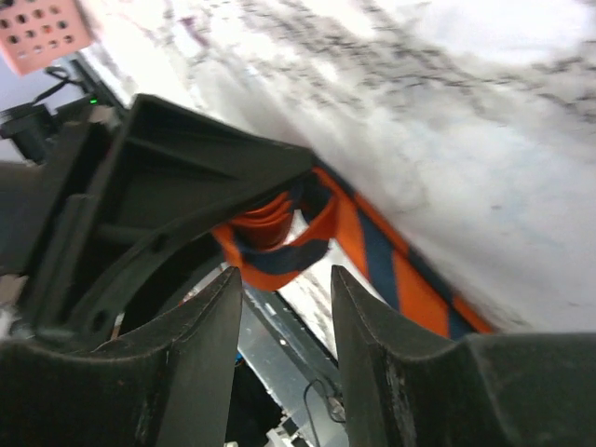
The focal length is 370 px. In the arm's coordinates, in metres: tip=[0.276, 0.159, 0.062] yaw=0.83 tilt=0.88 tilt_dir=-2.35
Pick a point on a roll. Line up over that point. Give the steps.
Roll: at (279, 244)
Where the gripper would land: (360, 222)
Error right in the image ≈ -0.020 m
Error up in the image ≈ -0.010 m
Image right, in the arm's axes = (cos(yaw), sin(yaw)) = (cos(0.83), sin(0.83)) = (0.675, 0.738)
Image up, in the arm's axes = (-sin(yaw), cos(yaw)) = (-0.738, 0.675)
Move = error right × image right + error up × image up = -0.020 × (0.675, 0.738) + (-0.010) × (-0.738, 0.675) = (-0.006, -0.022) m
New position = tip + move = (0.276, 0.159) + (-0.006, -0.022) = (0.270, 0.137) m
Distance to move = √((-0.006)² + (-0.022)²) = 0.023 m
Lined up before the move (within 0.02 m)? 0.023 ≥ 0.02, so no
